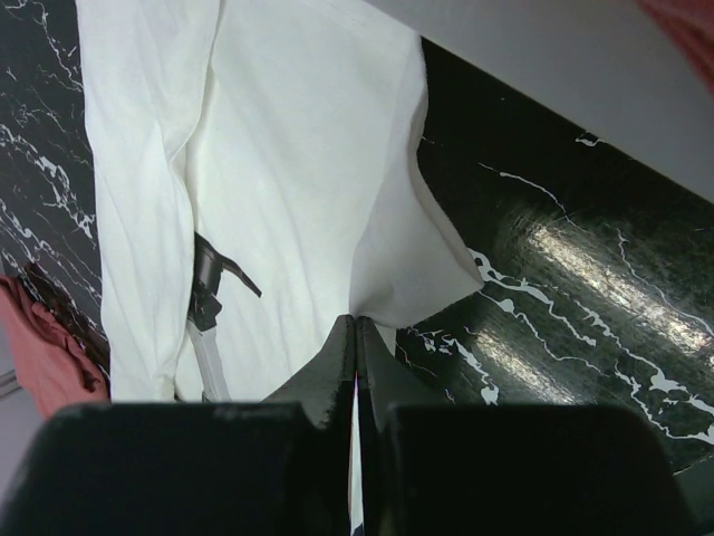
From the camera, how far is the spot at pixel 517,359? Round it. Reply in plain English.
It's roughly 21 centimeters from the lens.
what's the gap in depth from the spot at pixel 640,493 to the spot at pixel 432,72
Round it. Reply in plain English.
Around 15 centimeters, I think.
dist the spot at pixel 299,18 to the spot at pixel 632,325? Round it. Reply in plain English.
Straight line: 20 centimeters.
If I'm looking through this camera, how far away is the spot at pixel 632,325? Round it. Reply in plain English.
The depth is 18 centimeters.
Can you estimate how far the spot at pixel 145,32 is from the spot at pixel 640,493? Round it. Reply in plain English.
approx 32 centimeters
what depth is the spot at pixel 299,18 at
Round it. Reply in plain English.
I'd say 20 centimeters.
What is the depth value of the spot at pixel 243,152? Round it. Reply in plain English.
Roughly 26 centimeters.
Tell me the distance between the spot at pixel 432,72 and the spot at pixel 243,152. Round it. Reply in plain English.
roughly 13 centimeters
